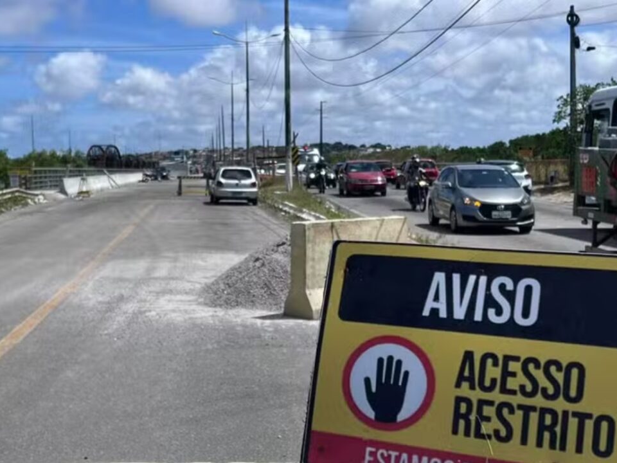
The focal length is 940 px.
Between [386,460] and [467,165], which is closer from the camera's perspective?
[386,460]

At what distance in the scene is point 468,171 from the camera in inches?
889

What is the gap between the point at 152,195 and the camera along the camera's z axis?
48.2 m

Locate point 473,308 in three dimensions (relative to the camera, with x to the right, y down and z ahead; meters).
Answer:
(0.61, 0.28, 3.44)

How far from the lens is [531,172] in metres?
53.3

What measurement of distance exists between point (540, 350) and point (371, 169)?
136 feet

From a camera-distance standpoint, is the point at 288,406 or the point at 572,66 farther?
the point at 572,66

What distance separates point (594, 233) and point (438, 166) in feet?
175

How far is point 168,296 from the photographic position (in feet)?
39.0

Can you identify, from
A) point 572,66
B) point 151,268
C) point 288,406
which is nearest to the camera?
point 288,406

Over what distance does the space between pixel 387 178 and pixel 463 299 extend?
55815mm

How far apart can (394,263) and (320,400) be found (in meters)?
0.61

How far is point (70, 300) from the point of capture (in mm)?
11478

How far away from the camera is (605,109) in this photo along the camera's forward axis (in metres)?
16.9

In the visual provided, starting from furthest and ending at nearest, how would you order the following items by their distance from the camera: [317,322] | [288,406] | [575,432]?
1. [317,322]
2. [288,406]
3. [575,432]

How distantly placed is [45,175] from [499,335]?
50.8 m

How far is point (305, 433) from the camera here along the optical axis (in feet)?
12.0

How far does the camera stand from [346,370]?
362cm

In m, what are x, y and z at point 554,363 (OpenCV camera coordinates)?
(0.87, 0.46, 3.28)

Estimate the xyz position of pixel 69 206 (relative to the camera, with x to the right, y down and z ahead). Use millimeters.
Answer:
(-9464, -1004, 37366)

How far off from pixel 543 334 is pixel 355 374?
733 millimetres

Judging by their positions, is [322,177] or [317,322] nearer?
[317,322]

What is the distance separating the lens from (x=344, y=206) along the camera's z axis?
113ft
